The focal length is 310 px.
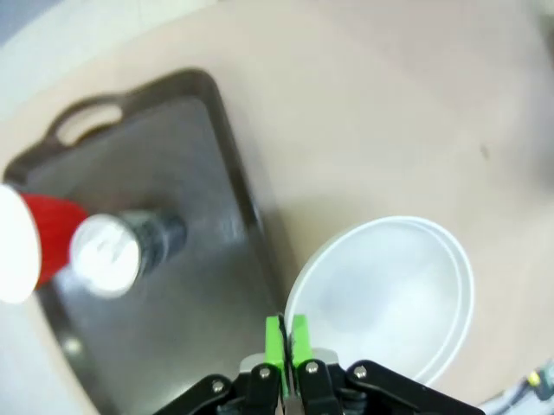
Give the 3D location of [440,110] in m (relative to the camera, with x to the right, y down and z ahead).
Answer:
(0.169, -0.106, 0.283)

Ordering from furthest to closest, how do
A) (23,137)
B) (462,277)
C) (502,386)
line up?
(502,386), (23,137), (462,277)

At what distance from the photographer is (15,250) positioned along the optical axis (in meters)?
0.189

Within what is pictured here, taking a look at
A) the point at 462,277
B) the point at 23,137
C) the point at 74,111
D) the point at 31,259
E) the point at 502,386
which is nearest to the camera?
the point at 462,277

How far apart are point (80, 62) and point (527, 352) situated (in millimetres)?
692

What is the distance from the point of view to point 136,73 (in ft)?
0.920

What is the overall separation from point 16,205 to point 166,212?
0.469ft

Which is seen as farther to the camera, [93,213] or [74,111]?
[93,213]

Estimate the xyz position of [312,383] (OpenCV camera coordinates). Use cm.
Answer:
(1.1, 5.3, 8.7)

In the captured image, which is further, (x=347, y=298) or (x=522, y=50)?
(x=522, y=50)

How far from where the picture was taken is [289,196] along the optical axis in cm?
29.3

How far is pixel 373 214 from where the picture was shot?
29.4cm

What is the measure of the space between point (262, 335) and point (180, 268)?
108 millimetres

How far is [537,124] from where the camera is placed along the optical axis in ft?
0.924

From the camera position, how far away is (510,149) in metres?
0.286

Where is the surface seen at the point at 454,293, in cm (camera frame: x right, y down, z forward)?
(10.8, 5.0, 16.7)

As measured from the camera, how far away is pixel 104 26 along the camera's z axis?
27.4cm

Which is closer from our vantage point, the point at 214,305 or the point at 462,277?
the point at 462,277

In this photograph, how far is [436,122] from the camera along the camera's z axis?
284 millimetres

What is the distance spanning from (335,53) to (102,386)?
1.548ft

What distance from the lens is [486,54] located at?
27.4cm

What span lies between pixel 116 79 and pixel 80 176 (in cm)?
11.0

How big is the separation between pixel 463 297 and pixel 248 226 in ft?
0.640
